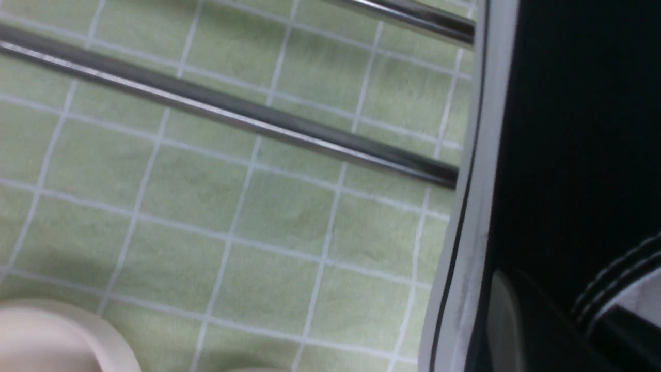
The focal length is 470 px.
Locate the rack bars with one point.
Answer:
[233, 116]

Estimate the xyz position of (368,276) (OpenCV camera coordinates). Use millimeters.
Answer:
(21, 47, 255)

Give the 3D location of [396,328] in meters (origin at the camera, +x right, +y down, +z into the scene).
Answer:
(0.035, 0.075, 0.254)

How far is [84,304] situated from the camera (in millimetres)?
240

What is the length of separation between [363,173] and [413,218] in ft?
0.123

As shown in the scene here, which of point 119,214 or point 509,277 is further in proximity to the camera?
point 119,214

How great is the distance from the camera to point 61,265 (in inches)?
9.50

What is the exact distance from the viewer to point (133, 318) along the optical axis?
0.242 metres

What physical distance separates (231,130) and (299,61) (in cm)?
5.5

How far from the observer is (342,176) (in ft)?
0.854

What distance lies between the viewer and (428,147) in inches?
10.49

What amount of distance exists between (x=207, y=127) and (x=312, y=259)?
0.302ft

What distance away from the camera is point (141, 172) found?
250 millimetres

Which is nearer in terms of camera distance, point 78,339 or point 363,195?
point 78,339

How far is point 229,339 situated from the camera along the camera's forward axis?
0.802ft

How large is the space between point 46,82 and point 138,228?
93mm

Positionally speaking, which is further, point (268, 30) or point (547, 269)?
point (268, 30)

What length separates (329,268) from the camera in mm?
254
